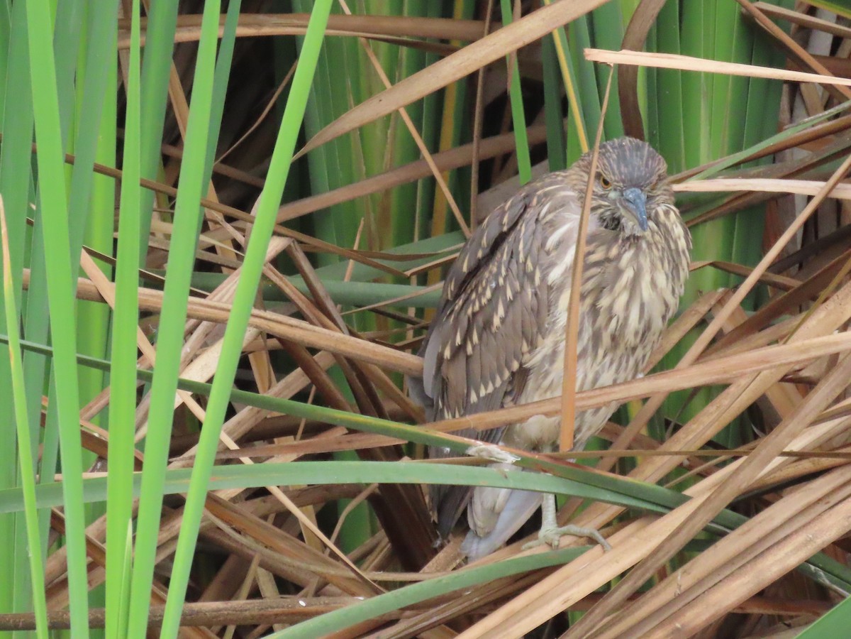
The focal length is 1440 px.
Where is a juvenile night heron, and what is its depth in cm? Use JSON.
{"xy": [530, 318], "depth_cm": 145.8}
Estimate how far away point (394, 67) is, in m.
1.54
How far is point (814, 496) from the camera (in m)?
1.05
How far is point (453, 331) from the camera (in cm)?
150.2
